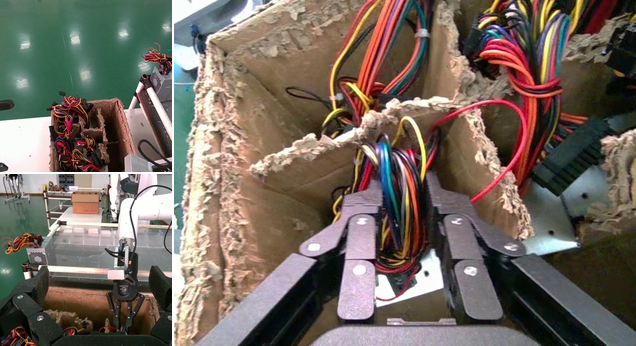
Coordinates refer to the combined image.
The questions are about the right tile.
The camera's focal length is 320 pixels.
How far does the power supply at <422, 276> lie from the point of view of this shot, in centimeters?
21 centimeters.
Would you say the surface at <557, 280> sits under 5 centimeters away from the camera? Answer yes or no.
No.
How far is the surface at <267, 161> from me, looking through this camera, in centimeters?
16 centimeters.
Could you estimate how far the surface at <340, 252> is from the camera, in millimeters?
98 millimeters.
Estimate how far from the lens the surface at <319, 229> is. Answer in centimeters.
22 centimeters.
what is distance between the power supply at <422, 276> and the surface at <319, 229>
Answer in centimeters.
8 centimeters.
